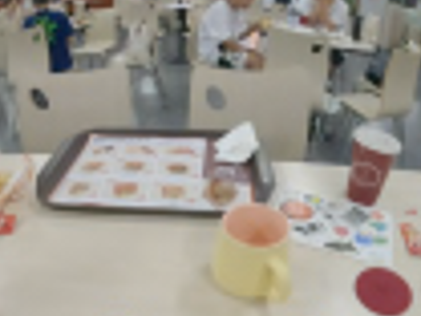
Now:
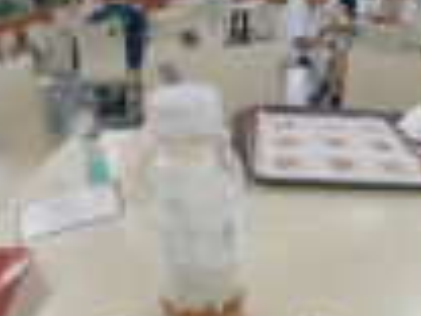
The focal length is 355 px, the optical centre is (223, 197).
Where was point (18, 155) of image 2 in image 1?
out of view
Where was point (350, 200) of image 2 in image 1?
[112, 225]
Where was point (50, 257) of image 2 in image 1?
out of view
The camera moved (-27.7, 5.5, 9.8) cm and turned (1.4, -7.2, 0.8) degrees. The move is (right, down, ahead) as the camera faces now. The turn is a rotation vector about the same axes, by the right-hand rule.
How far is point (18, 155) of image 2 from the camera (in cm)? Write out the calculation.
Match in image 1: out of view, so can't triangulate
Depth ≈ 120.4 cm
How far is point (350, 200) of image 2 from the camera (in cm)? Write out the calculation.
Match in image 1: (112, 225)
Lens distortion: too large to triangulate
Depth ≈ 45.8 cm
